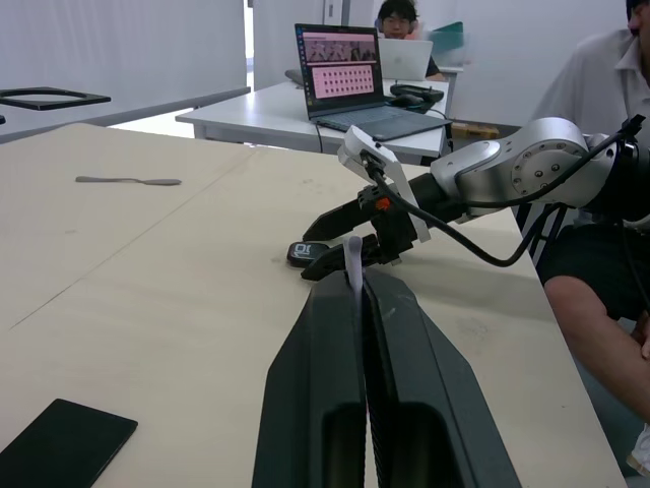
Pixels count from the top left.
From the camera's viewpoint, is pixel (394, 265) closer in than pixel (347, 105)?
Answer: Yes.
From where this photo was taken, how far away is pixel (429, 126)?
Answer: 108.5 centimetres.
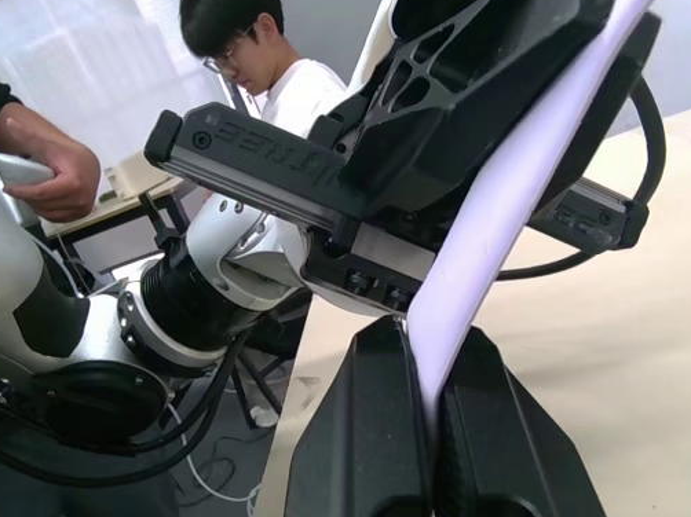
From the camera's viewpoint, is pixel (203, 334) closer in than the strap seen at (521, 179)?
Answer: No.
From where this photo was taken, how far away is pixel (383, 264)?
Answer: 12.5 centimetres.
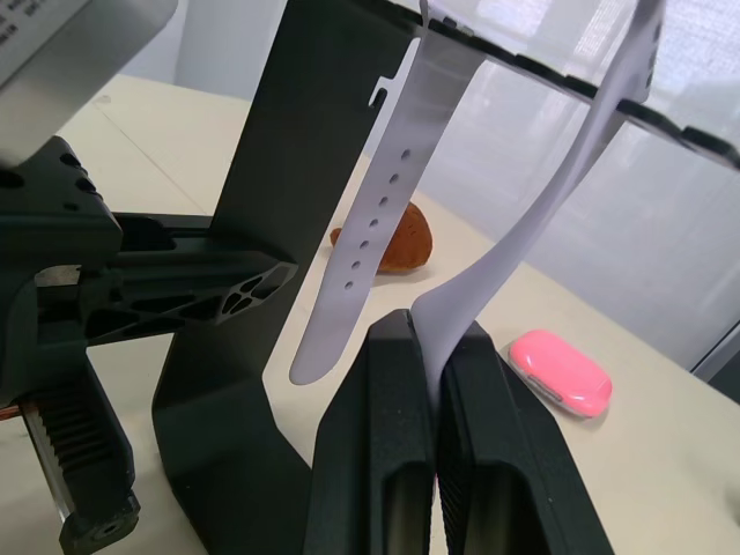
From the camera's viewpoint, is the plain strap seen at (545, 197) closer in than the stand seen at (305, 138)?
Answer: Yes.
From where this photo was taken, how far away is pixel (481, 353)?
Answer: 7.1 centimetres.
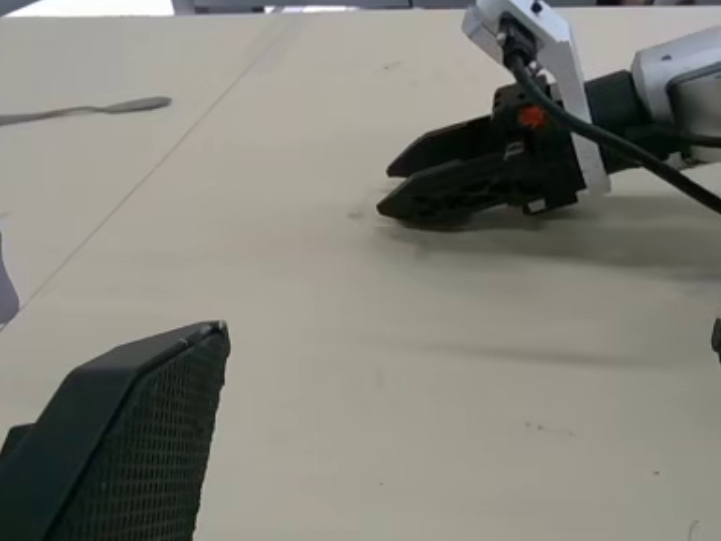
From the camera's viewpoint, is pixel (150, 536) closer in than pixel (527, 146)?
Answer: Yes.
From where this photo was taken, how far away is pixel (716, 150)?
Answer: 32.6 centimetres.
